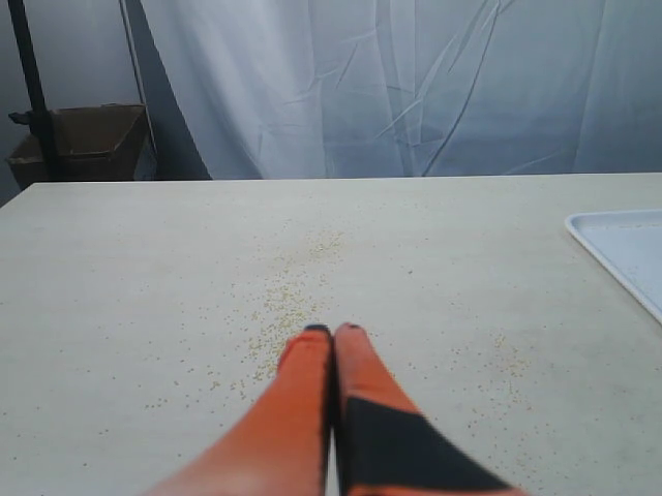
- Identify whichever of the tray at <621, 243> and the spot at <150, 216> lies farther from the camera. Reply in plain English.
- The spot at <150, 216> sits farther back.
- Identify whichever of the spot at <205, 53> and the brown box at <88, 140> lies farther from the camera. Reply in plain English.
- The brown box at <88, 140> sits farther back.
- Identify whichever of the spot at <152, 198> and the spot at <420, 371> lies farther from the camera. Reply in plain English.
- The spot at <152, 198> sits farther back.
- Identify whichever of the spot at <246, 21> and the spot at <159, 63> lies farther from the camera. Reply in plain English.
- The spot at <159, 63> sits farther back.
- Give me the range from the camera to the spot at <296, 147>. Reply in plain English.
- About 33.8 in from the camera.
